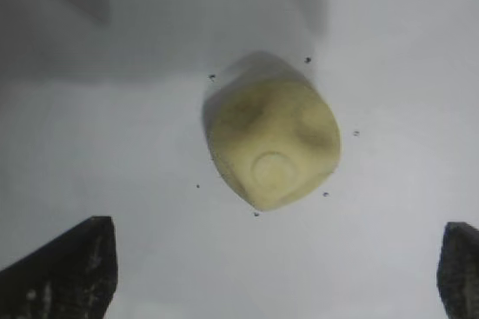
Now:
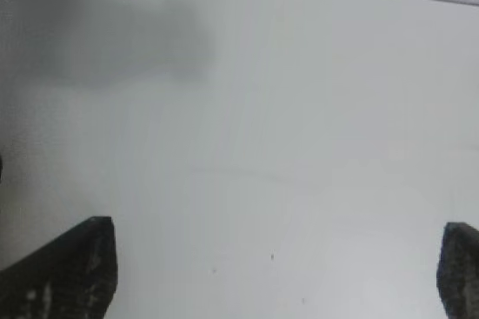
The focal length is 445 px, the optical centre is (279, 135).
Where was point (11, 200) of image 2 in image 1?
out of view
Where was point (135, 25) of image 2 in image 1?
out of view
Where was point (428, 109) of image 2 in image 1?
out of view
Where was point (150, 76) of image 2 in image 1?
out of view
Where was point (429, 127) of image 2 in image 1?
out of view
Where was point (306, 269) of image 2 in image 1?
[341, 115]
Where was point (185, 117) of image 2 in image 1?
out of view
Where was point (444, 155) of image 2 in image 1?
out of view
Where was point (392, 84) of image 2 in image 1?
out of view
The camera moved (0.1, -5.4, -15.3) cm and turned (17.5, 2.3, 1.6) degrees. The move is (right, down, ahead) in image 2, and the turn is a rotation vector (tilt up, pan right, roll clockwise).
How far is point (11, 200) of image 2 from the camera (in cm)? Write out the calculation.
Match in image 1: out of view, so can't triangulate
Estimated depth ≈ 36.8 cm
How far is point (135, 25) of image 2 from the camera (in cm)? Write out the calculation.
Match in image 1: out of view, so can't triangulate
Estimated depth ≈ 38.2 cm
